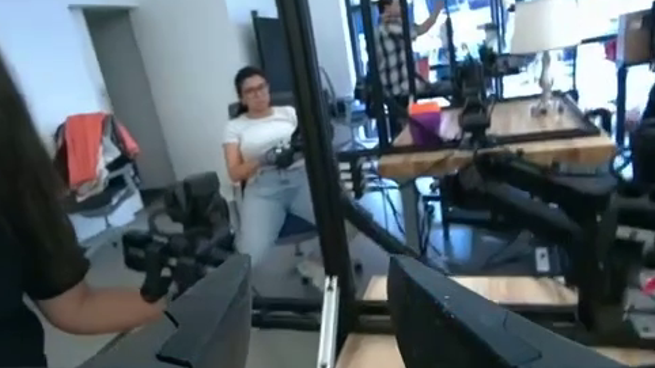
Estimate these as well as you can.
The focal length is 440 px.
Measure the straight-line distance from the spot at pixel (86, 6) to the spot at pixel (201, 80). [m] Digits only.
Answer:
1.27
what depth is the spot at pixel (44, 97) at
[m] Digits only.
Answer:
3.66
How distant is the spot at pixel (10, 16) from the spot at pixel (44, 97) in m? Digits only.
Answer:
0.67
Need depth of the spot at pixel (10, 16) from the camera. [m] Digits only.
Answer:
3.48
